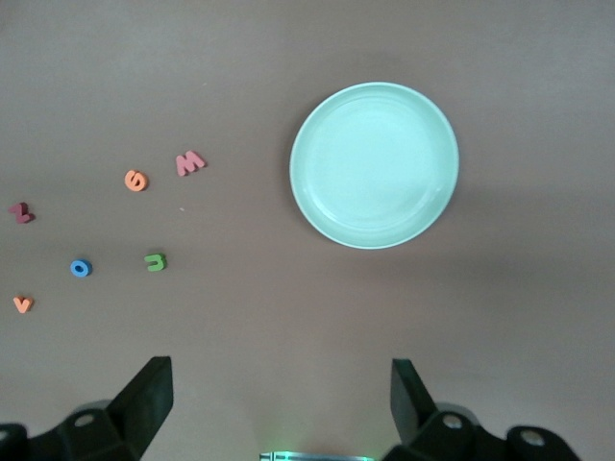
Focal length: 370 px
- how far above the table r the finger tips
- around 33.3 cm
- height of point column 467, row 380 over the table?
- around 0.0 cm
